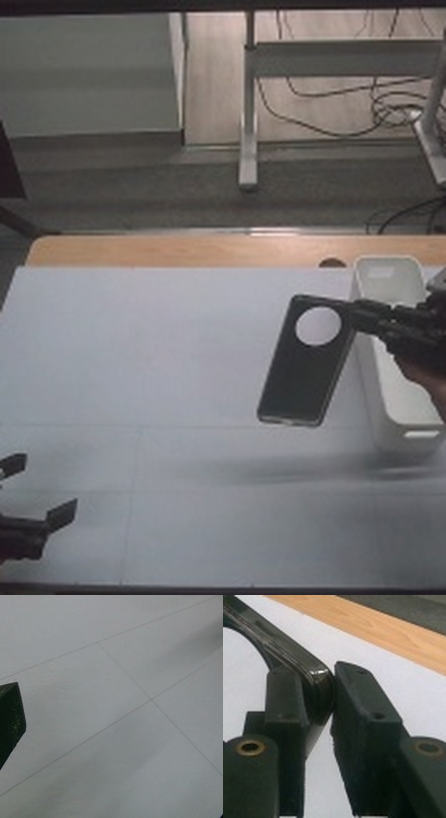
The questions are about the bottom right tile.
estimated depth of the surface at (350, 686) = 9.4cm
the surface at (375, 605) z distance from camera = 173.9cm
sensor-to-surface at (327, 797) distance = 33.5cm
